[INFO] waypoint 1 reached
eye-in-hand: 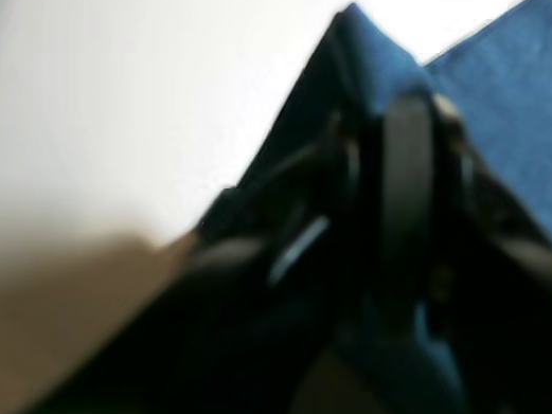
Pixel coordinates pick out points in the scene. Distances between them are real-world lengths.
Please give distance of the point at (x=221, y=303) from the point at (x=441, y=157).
Approximately 1.9 inches.
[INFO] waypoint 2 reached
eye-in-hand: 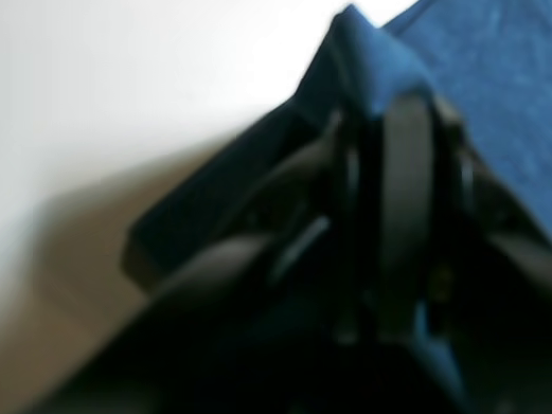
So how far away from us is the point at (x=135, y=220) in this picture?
Approximately 7.2 inches.
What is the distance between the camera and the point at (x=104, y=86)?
Approximately 7.3 inches.
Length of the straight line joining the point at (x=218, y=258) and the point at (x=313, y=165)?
Approximately 1.0 inches.
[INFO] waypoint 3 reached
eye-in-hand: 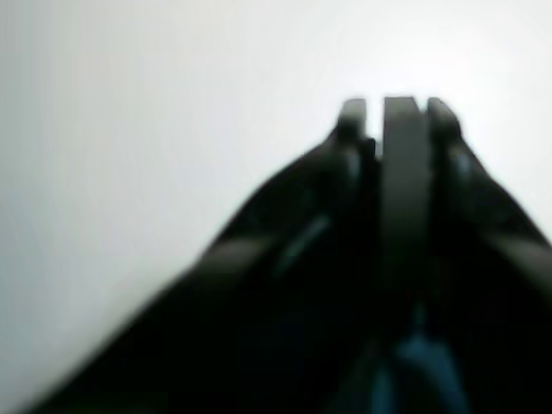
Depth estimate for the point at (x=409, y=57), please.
Approximately 9.1 inches.
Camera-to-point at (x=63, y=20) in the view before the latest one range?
Approximately 7.3 inches.
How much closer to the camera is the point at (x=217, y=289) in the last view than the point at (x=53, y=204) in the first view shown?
5.4 inches.
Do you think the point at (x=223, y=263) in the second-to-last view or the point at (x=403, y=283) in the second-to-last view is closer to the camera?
The point at (x=223, y=263) in the second-to-last view.
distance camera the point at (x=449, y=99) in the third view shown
Approximately 8.9 inches.
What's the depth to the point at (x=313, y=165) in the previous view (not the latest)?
Approximately 3.8 inches.
